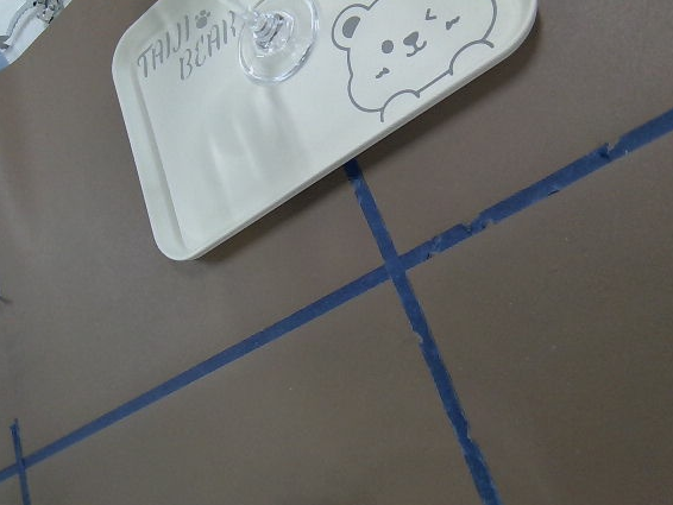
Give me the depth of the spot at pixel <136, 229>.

0.454 meters.

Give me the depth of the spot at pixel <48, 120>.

0.541 meters.

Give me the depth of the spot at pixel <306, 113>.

0.378 meters.

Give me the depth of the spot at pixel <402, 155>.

0.339 meters.

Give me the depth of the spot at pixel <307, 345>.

0.356 meters.

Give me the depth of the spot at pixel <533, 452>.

0.278 meters.

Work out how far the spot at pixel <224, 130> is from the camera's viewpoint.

0.415 meters.

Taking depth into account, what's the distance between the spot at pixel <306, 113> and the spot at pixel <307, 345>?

0.157 meters.

